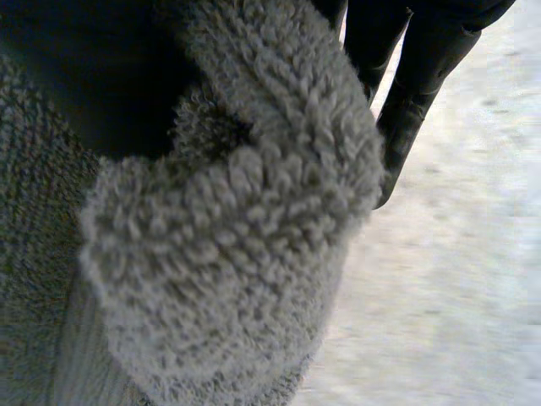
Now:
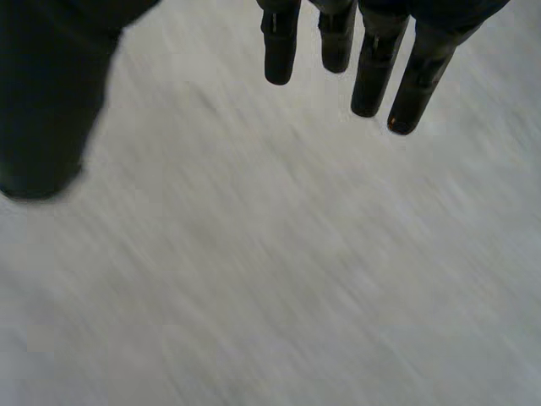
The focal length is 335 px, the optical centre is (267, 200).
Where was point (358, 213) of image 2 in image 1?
[527, 244]
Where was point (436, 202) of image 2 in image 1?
out of view
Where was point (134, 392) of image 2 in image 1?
out of view
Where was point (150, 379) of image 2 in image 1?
out of view
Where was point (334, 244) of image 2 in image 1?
[506, 286]
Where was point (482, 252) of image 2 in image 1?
out of view
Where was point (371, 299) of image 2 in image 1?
out of view
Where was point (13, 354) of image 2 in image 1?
out of view
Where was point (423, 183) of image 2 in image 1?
out of view
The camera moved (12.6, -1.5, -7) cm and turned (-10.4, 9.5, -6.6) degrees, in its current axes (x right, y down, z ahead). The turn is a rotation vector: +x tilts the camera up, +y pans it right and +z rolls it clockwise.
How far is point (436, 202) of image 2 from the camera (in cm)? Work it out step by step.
In image 1: out of view, so can't triangulate
Estimated depth ~ 67.4 cm
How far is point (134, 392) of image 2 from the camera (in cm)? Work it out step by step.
In image 1: out of view, so can't triangulate
Estimated depth ~ 50.0 cm
